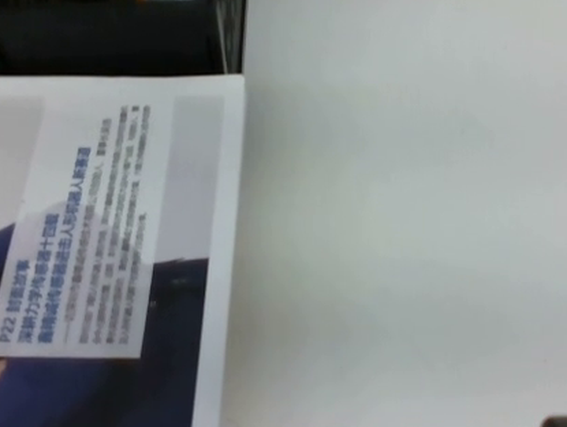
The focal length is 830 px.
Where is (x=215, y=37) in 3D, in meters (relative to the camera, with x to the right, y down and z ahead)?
(-0.026, -0.066, 0.318)

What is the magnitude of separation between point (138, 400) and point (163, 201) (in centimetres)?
7.4

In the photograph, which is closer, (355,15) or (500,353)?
(500,353)

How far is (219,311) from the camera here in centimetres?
26.7

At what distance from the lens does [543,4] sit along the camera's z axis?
43.0 centimetres

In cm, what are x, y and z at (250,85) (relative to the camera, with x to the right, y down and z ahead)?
(-1.6, -6.2, 40.7)

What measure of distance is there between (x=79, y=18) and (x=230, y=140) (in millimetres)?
71

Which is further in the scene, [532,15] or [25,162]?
[532,15]

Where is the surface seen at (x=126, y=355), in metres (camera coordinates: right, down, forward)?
(-0.050, 0.045, 0.259)

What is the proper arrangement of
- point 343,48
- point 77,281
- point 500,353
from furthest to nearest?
point 343,48, point 500,353, point 77,281

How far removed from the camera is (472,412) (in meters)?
0.310

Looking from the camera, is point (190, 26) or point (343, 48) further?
point (343, 48)

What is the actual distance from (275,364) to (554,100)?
0.185m

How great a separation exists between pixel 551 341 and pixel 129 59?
7.76 inches

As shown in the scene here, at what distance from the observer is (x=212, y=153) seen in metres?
0.303

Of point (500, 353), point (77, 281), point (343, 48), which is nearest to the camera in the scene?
point (77, 281)

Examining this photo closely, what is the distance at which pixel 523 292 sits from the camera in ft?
1.109

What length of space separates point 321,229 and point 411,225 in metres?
0.039

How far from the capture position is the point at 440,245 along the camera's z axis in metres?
0.352

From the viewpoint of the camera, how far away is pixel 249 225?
361mm

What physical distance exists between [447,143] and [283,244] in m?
0.092

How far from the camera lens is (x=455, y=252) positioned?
349mm

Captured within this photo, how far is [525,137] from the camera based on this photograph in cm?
38.3
